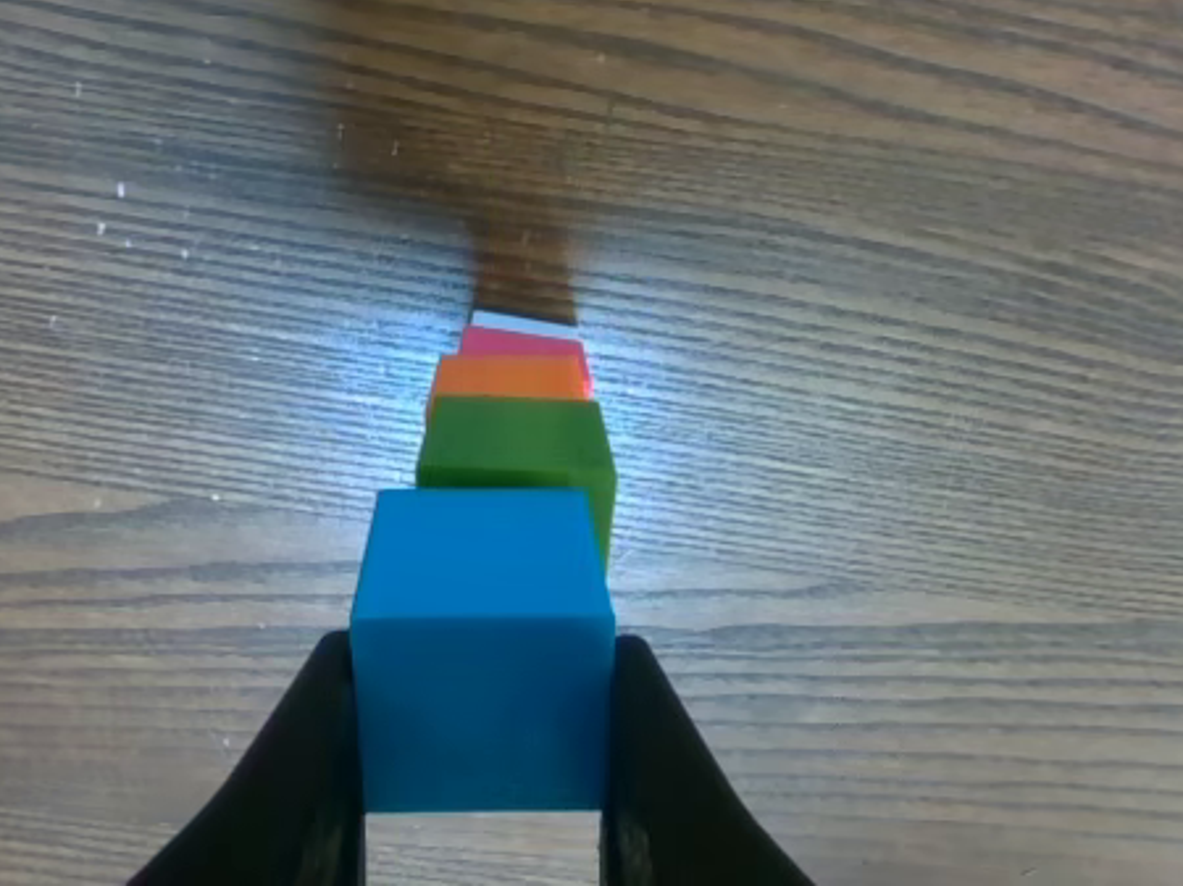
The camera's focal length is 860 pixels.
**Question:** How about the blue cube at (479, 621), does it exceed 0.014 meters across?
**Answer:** Yes.

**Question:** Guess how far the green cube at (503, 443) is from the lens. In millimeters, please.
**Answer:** Approximately 119 millimeters.

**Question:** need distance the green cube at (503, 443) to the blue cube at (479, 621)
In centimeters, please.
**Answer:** Best guess: 4.0 centimeters.

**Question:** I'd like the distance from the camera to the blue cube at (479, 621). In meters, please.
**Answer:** Around 0.083 meters.

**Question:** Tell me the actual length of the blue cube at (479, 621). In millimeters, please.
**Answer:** It's 35 millimeters long.

